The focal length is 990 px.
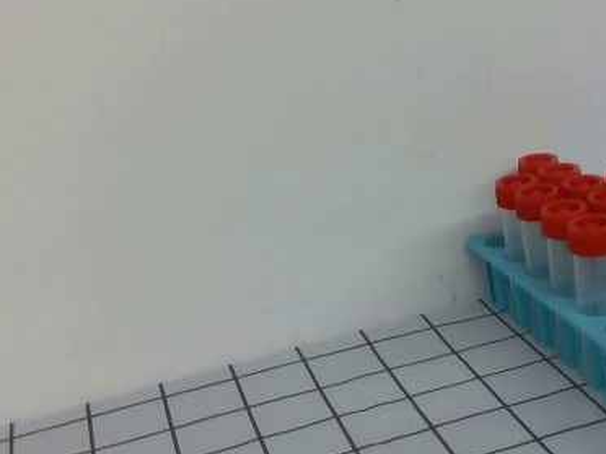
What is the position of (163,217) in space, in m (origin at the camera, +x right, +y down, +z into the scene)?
(-0.088, -0.006, 0.639)

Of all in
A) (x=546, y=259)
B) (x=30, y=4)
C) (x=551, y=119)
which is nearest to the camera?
(x=30, y=4)

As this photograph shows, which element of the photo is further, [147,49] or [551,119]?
[551,119]

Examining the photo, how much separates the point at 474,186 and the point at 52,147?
0.289 meters

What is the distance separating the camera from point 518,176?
2.222 feet

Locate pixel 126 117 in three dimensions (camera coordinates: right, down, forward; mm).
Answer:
(-106, -66, 611)

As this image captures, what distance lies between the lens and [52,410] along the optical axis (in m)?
0.659

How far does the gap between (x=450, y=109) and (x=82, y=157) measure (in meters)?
0.246

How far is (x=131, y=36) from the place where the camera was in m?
0.596

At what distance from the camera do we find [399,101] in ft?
2.177

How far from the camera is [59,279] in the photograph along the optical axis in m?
0.631

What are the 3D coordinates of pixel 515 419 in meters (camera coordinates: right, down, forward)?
(0.125, 0.114, 0.581)

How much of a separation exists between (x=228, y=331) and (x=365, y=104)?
17.9 centimetres

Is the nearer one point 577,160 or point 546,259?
point 546,259

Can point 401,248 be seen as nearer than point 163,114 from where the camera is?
No

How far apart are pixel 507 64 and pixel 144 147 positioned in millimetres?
255

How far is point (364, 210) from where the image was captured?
0.681m

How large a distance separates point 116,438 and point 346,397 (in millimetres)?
142

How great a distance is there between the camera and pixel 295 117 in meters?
0.644

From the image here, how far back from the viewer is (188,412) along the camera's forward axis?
2.090 ft

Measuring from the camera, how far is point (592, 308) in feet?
1.935

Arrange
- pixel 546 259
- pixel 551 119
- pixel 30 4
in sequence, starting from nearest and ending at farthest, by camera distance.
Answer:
pixel 30 4
pixel 546 259
pixel 551 119

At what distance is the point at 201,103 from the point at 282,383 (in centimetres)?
19.0
